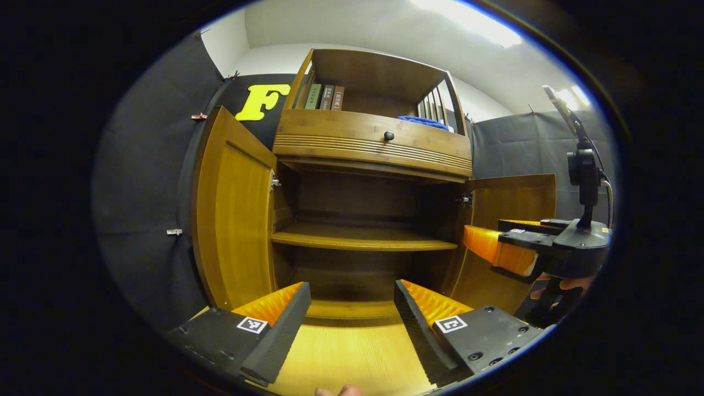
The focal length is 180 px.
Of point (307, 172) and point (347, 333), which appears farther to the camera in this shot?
point (307, 172)

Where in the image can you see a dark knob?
(389, 135)

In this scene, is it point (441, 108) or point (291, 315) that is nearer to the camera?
point (291, 315)

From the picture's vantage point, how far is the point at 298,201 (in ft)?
2.56

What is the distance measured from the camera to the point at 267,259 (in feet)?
1.21

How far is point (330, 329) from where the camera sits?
0.45 m

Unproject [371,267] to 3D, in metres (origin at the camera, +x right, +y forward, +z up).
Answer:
(0.106, 0.816, -0.381)

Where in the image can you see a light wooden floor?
(352, 357)

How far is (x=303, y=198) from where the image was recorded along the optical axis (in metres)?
0.79

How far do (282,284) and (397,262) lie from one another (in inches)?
22.53

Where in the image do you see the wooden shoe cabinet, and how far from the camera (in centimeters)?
(374, 154), 41.3 centimeters

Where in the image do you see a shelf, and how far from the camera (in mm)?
[363, 239], 499 mm

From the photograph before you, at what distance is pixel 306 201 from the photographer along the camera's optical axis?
788mm

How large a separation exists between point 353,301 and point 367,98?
109.5cm

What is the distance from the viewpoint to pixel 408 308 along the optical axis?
0.317 feet

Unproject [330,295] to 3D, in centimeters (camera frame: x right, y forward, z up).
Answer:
(-7.8, 59.1, -42.2)

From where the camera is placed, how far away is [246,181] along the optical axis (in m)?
0.24

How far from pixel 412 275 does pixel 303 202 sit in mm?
667

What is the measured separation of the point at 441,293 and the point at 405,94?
3.459ft

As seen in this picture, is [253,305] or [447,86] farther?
[447,86]

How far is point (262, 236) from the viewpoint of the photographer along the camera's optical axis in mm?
349
